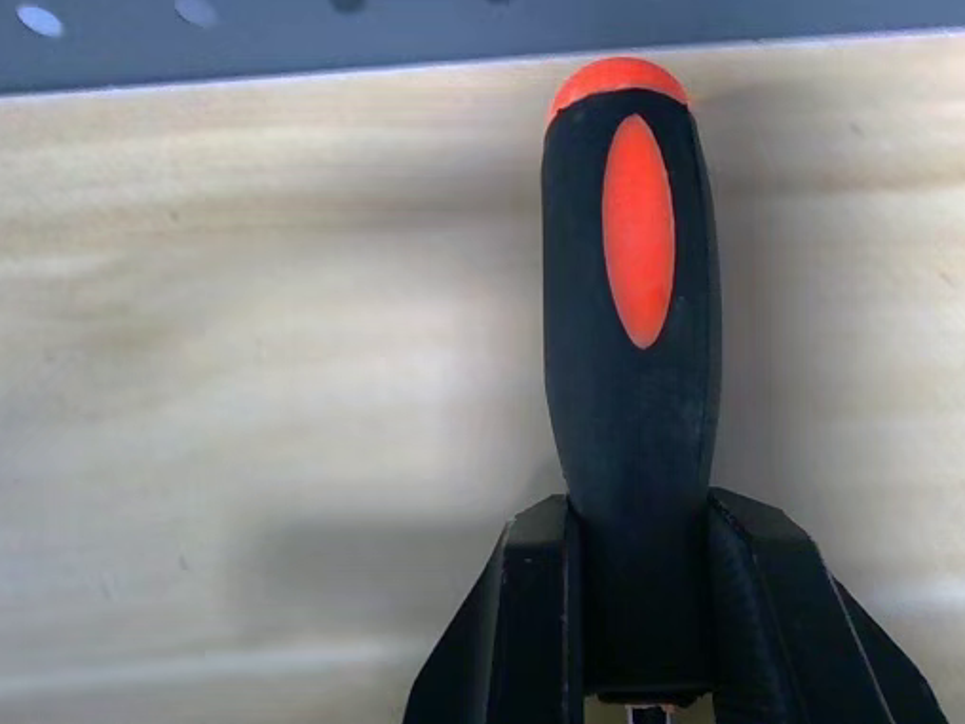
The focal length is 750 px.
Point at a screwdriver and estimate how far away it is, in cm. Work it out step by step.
Position in the image: (627, 316)
Edges: (568, 482), (707, 479)
Size in pixels = sqrt((707 - 568)**2 + (482 - 479)**2) = 139 px
Actual size ~ 1.7 cm
Depth = focal length * actual size / size in pixels = 750 * 1.7 / 139 = 9.2 cm
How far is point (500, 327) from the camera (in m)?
0.117
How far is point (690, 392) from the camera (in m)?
0.091
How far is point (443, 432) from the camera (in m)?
0.112
